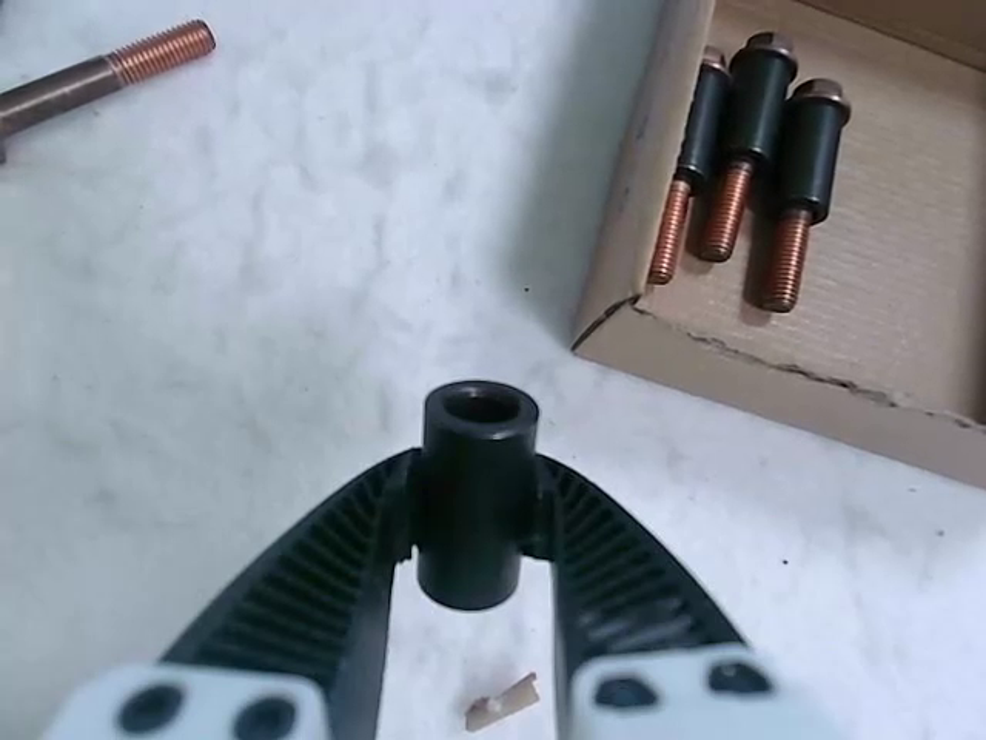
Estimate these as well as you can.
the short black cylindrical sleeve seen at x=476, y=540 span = 4.2 centimetres.
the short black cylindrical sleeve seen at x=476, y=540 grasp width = 2.0 centimetres.
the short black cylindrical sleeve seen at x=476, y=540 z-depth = 12.1 centimetres.
